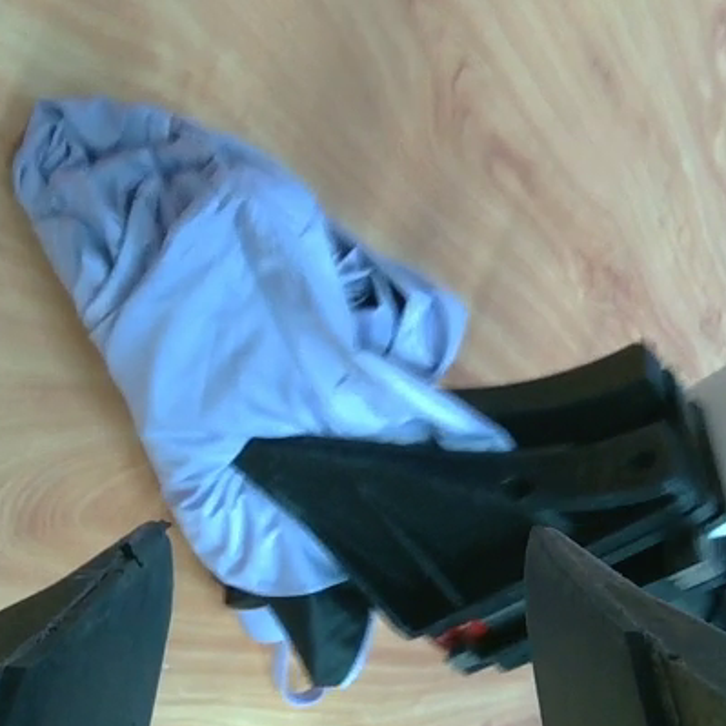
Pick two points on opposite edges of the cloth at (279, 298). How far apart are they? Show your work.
True span: about 7.4 cm
Endpoints: (115, 380), (371, 253)
Span in pixels = sqrt((371 - 115)^2 + (380 - 253)^2) = 286 px
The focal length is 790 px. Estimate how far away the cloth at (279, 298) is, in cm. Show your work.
Depth = focal length * true span / span in pixels = 790 * 7.4 / 286 = 20.4 cm
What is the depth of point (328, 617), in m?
0.248
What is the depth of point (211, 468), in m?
0.224
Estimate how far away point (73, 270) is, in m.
0.192
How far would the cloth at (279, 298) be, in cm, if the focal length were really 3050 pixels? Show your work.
Depth = focal length * true span / span in pixels = 3050 * 7.4 / 286 = 78.9 cm
